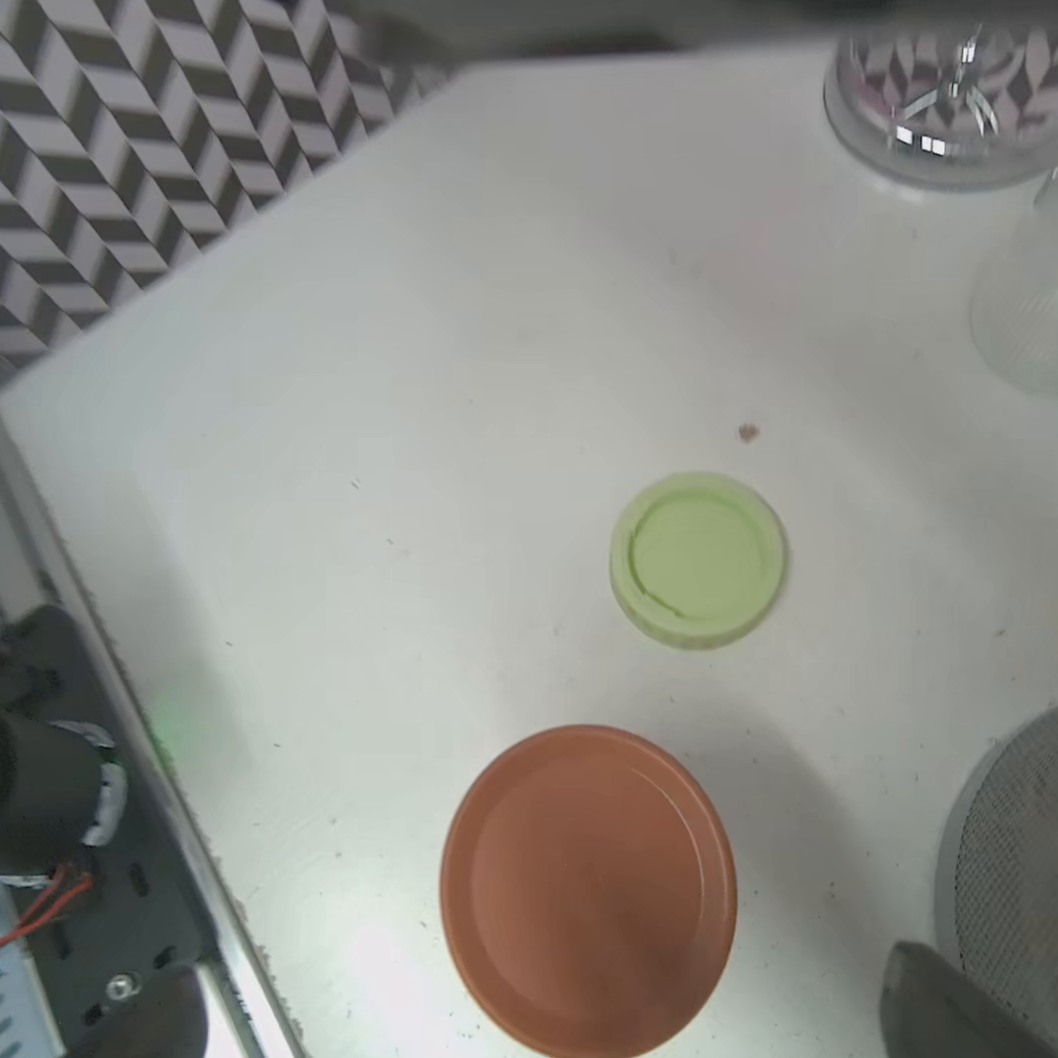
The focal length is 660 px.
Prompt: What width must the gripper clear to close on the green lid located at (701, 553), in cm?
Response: 8.1 centimeters wide.

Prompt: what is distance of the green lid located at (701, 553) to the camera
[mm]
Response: It's 321 millimeters away.

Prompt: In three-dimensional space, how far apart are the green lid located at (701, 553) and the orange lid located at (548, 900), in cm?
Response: About 18.7 centimeters apart.

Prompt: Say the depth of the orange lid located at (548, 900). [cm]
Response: The depth is 19.1 centimeters.

